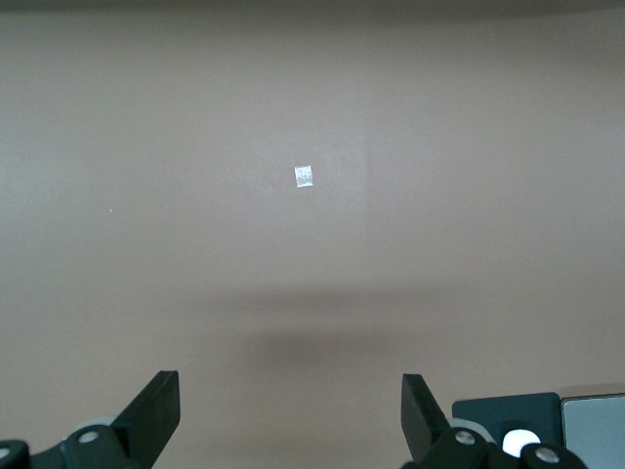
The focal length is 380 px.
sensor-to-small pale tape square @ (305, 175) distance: 55.8 centimetres
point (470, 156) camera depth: 55.2 centimetres
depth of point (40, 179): 56.6 centimetres
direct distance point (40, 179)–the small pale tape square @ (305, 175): 40.0 centimetres
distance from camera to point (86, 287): 57.4 centimetres
